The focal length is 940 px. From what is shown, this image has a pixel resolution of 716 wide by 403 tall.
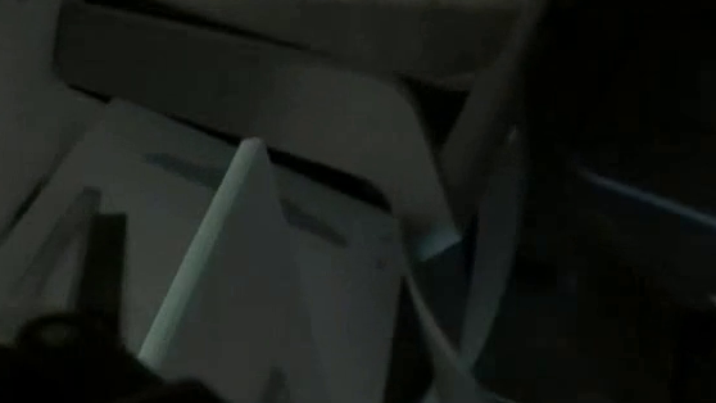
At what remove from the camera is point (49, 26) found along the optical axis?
0.518 metres

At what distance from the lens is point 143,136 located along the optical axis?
0.685 metres

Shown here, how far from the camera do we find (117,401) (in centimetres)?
9.7

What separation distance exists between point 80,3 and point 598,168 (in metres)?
0.613

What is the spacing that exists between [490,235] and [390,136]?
278mm

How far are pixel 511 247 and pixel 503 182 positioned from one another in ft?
0.184

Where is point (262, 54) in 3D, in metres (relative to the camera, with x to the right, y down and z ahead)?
(-0.055, -0.085, 0.542)

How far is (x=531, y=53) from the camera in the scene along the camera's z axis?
0.884 m

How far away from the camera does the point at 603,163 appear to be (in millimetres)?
993

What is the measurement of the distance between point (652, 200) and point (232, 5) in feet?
1.952

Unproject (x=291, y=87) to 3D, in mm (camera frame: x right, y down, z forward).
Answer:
(-39, -66, 547)

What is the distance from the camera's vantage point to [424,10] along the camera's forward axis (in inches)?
49.23

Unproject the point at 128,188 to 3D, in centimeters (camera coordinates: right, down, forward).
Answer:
(-15.9, -0.9, 63.9)

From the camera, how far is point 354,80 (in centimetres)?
54.0

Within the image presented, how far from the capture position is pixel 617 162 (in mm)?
990

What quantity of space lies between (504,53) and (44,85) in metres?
0.418

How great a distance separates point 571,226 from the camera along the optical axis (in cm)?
103.7
